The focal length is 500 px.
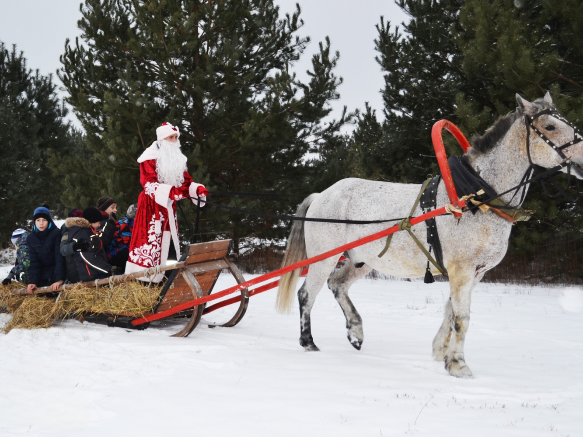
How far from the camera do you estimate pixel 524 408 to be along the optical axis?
3.39m

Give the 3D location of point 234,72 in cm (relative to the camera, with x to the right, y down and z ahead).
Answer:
(-131, -336, 1144)

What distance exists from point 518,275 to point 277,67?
7.33 m

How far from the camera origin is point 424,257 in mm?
4364

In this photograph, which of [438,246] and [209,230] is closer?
[438,246]

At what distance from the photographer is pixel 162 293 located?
514 centimetres

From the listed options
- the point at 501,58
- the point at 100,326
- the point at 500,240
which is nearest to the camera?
the point at 500,240

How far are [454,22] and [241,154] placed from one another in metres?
5.56

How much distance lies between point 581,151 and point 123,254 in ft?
16.1

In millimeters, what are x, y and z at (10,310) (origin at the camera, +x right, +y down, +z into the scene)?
(-3224, 1057, 5706)

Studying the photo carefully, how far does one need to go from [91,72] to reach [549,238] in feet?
34.2

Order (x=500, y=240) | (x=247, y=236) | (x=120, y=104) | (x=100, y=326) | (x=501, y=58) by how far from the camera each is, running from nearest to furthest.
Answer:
(x=500, y=240) < (x=100, y=326) < (x=501, y=58) < (x=120, y=104) < (x=247, y=236)

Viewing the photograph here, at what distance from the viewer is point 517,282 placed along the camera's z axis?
34.4 feet

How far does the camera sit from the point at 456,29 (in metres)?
10.3

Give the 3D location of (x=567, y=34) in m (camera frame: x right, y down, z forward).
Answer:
(4.80, -3.20, 8.69)

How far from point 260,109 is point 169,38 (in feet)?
7.75

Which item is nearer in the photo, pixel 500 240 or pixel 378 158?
pixel 500 240

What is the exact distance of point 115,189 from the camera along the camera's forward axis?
32.9ft

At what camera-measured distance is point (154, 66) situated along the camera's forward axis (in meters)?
11.1

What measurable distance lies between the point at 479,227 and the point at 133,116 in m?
7.86

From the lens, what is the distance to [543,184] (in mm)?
3855

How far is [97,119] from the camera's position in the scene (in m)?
10.9

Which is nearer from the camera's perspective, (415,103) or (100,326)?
(100,326)
